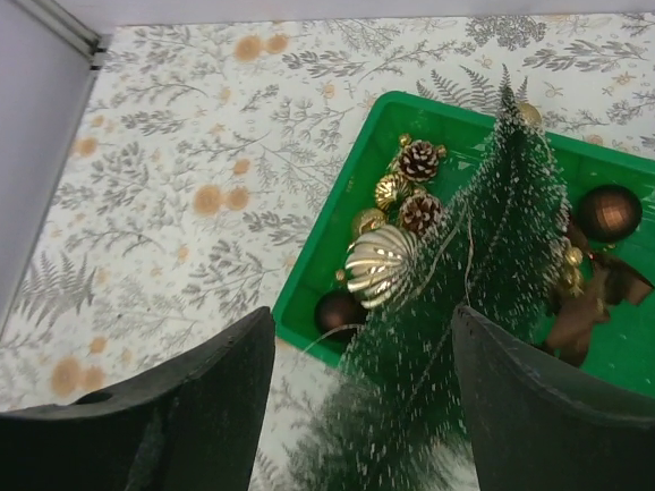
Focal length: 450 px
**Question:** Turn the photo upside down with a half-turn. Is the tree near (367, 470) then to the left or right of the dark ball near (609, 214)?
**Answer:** right

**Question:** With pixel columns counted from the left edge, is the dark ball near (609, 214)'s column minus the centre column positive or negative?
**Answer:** positive

